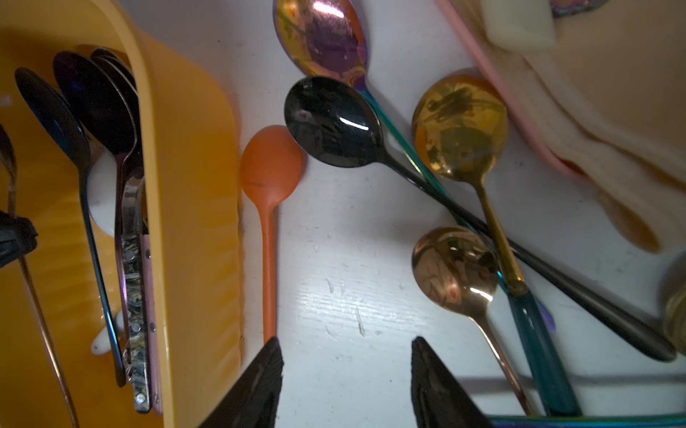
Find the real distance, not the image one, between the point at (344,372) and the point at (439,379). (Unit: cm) 10.0
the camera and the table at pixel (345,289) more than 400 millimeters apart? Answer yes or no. No
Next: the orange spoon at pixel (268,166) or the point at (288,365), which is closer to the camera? orange spoon at pixel (268,166)
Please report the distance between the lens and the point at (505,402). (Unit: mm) 133
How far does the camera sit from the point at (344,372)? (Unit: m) 0.156
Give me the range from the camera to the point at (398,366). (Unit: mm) 146
